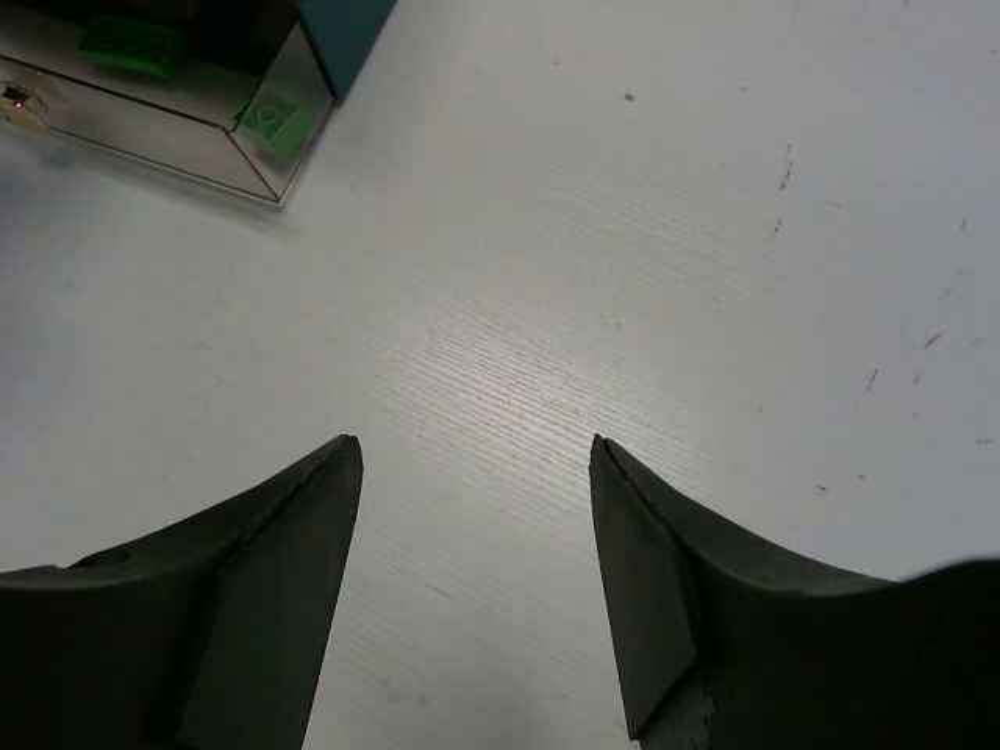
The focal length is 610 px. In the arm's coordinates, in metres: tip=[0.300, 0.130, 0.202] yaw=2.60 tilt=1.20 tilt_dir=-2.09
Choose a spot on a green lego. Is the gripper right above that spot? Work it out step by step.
Green lego: pixel (116, 42)
Going straight down, the gripper lands at: (507, 524)
Gap right in the picture: about -0.262 m
Gap up in the picture: about 0.310 m
Picture right, in the arm's axes = (cos(yaw), sin(yaw)) = (cos(2.60), sin(2.60)) = (-0.857, 0.516)
Picture up, in the arm's axes = (-sin(yaw), cos(yaw)) = (-0.516, -0.857)
Move = gap right * picture right + gap up * picture up = -0.262 * (-0.857, 0.516) + 0.310 * (-0.516, -0.857) = (0.065, -0.401) m
Target = tip + move = (0.300, 0.130) + (0.065, -0.401) = (0.365, -0.271) m
Length of the move = sqrt(0.065^2 + (-0.401)^2) = 0.406 m
Lined up (within 0.02 m)? 0.406 >= 0.02, so no
